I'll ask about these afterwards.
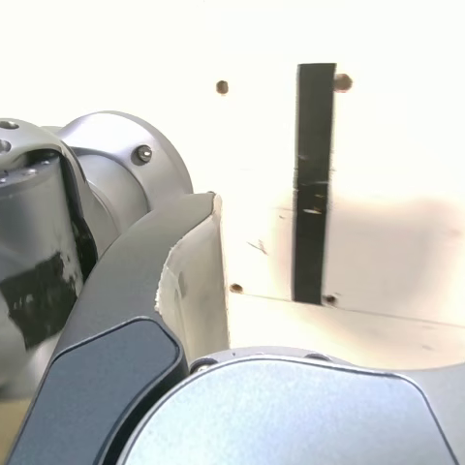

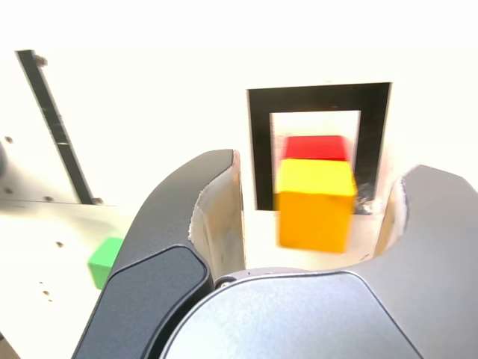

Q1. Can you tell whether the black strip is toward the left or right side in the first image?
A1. Right

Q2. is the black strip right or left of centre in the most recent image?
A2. Left

